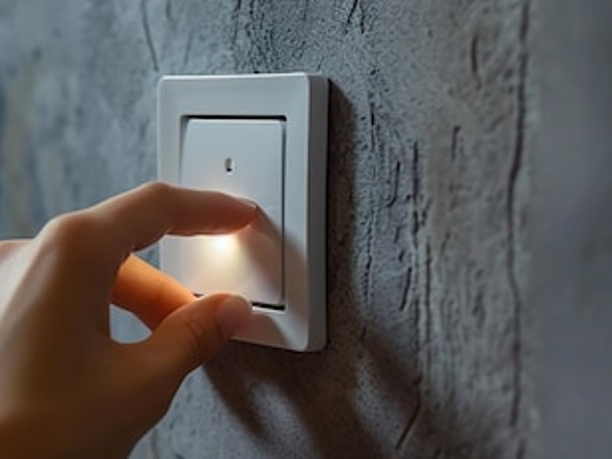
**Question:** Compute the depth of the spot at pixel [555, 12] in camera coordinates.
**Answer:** 18.6 inches.

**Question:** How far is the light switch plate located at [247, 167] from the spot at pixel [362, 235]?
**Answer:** 1.9 inches.

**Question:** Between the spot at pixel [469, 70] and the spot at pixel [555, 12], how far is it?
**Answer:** 1.3 inches.

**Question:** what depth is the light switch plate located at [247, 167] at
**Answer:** 22.0 inches.

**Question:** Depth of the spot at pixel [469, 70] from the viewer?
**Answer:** 19.5 inches.

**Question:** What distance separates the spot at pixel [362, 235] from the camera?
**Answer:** 21.0 inches.

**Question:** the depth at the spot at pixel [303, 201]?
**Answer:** 21.4 inches.

